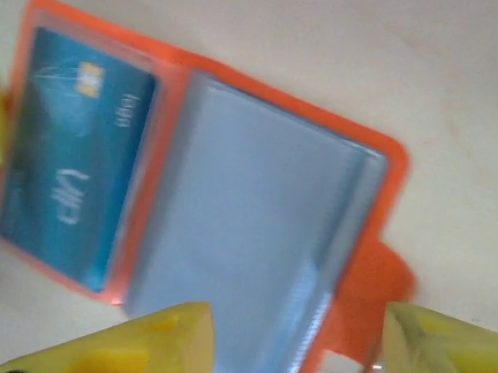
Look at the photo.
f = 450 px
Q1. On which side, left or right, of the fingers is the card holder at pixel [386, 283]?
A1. right

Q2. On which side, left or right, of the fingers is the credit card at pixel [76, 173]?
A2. left

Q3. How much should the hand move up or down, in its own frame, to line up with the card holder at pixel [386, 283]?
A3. down 0.022 metres

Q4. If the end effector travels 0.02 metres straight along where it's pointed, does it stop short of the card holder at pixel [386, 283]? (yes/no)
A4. yes

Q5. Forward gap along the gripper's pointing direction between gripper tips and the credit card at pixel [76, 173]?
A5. about 0.073 metres

